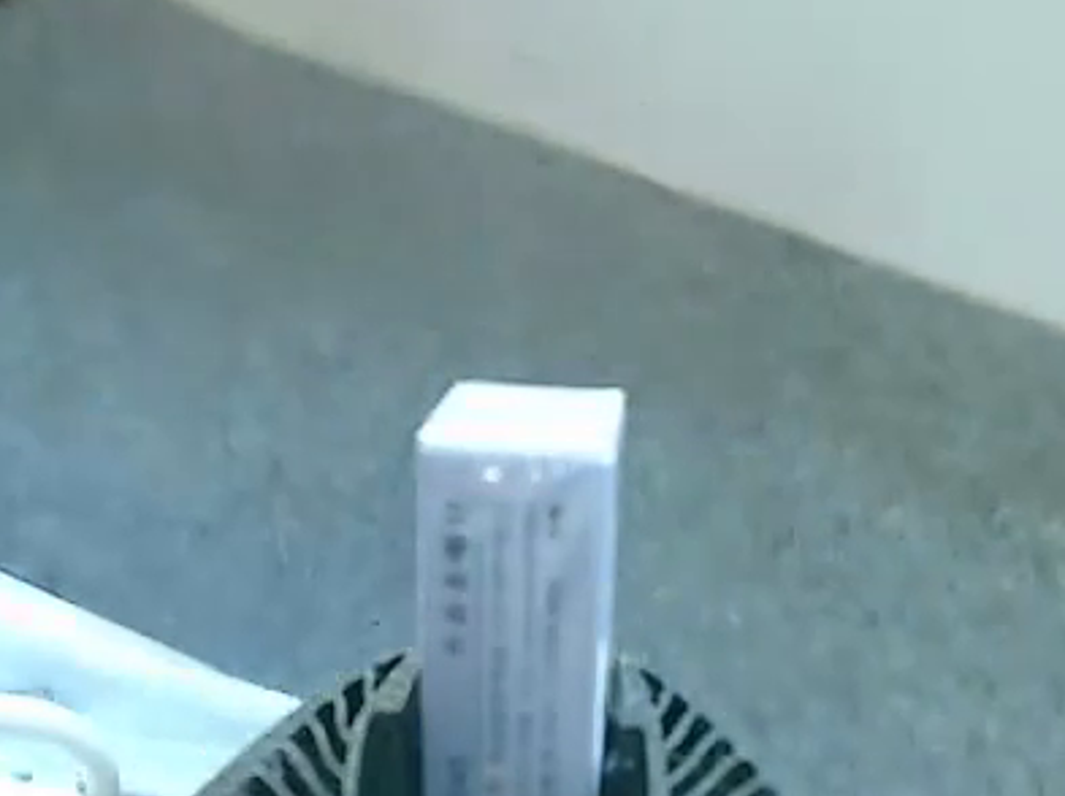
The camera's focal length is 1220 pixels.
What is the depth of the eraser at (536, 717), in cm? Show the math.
Real size ≈ 1.8 cm
Edges: (421, 711), (605, 721)
Size in pixels = sqrt((605 - 421)^2 + (721 - 711)^2) = 184 px
Distance from the camera = focal length * real size / size in pixels = 1220 * 1.8 / 184 = 11.9 cm
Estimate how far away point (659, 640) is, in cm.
35.6
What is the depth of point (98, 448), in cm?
41.3
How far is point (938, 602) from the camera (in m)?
0.364
